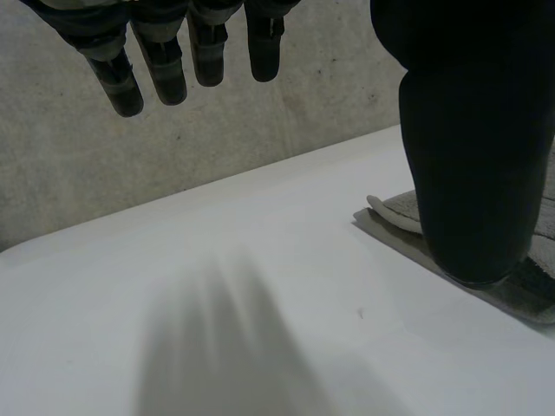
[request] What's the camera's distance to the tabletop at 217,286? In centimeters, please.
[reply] About 27.8 cm from the camera.
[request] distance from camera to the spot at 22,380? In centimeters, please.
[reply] It's roughly 22.4 cm from the lens.
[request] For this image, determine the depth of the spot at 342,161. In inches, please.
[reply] Approximately 23.0 in.
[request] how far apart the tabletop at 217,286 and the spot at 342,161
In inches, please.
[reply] Best guess: 14.8 in.
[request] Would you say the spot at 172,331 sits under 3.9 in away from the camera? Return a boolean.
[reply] False
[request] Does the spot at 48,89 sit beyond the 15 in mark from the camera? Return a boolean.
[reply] True
